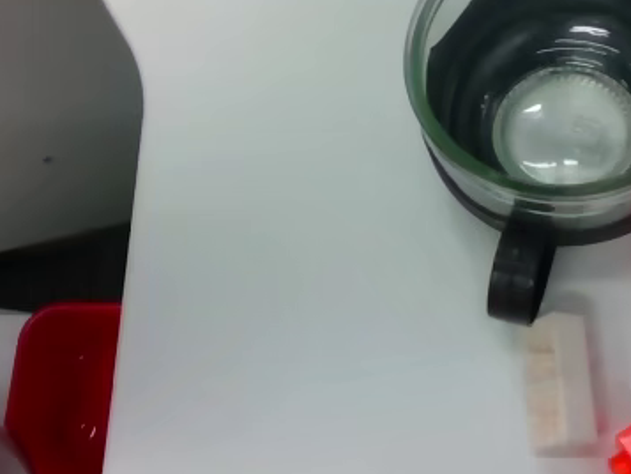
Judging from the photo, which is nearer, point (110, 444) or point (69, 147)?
point (110, 444)

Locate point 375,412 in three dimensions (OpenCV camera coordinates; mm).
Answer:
(16, 47, 286)

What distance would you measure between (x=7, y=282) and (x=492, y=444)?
0.917 metres

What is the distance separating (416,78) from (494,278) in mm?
52

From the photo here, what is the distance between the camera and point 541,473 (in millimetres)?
272

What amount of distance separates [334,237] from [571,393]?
81 millimetres

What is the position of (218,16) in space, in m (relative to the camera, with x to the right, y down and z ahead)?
(-0.030, -0.069, 0.335)

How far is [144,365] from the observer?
0.998 feet

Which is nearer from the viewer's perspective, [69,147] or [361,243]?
[361,243]

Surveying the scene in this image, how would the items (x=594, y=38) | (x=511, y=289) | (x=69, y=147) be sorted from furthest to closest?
1. (x=69, y=147)
2. (x=594, y=38)
3. (x=511, y=289)

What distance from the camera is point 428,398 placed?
283mm

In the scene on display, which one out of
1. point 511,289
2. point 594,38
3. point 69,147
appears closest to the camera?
point 511,289

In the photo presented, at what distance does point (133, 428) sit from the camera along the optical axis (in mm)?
299

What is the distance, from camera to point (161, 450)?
11.64 inches

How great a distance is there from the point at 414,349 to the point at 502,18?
9.2cm

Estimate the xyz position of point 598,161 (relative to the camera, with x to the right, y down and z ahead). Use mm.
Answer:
(78, -21, 291)

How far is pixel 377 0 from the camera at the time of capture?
1.066ft

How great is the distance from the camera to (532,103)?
0.298 meters

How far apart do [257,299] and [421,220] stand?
5.1 cm

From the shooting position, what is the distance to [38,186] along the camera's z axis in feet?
3.265

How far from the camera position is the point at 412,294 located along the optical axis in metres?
0.293

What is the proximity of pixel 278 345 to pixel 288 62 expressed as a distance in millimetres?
87
